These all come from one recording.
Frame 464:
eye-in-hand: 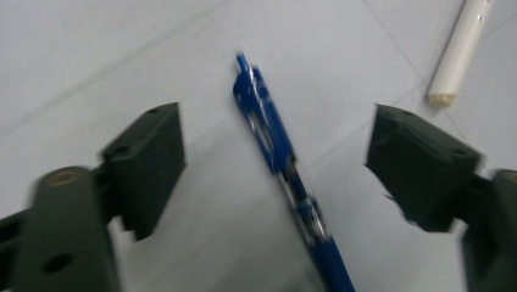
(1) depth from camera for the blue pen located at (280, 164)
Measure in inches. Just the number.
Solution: 4.9
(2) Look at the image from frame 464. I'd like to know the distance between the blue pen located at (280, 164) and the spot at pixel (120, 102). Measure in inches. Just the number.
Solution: 3.2
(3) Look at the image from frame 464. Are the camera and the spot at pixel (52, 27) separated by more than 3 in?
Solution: yes
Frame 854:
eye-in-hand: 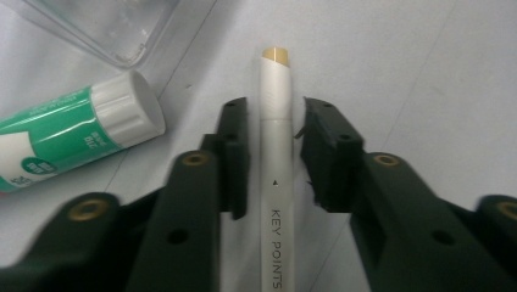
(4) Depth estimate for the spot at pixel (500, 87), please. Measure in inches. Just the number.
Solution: 4.4
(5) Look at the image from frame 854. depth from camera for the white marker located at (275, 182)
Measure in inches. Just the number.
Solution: 3.8
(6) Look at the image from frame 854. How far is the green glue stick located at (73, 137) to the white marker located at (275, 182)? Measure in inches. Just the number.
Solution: 2.8
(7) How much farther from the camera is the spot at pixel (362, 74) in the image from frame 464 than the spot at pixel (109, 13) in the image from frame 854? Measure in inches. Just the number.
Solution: 1.0
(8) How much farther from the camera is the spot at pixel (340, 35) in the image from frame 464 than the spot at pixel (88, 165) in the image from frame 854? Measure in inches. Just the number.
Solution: 1.2
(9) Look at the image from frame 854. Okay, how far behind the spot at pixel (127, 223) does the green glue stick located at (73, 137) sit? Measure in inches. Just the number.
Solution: 0.8
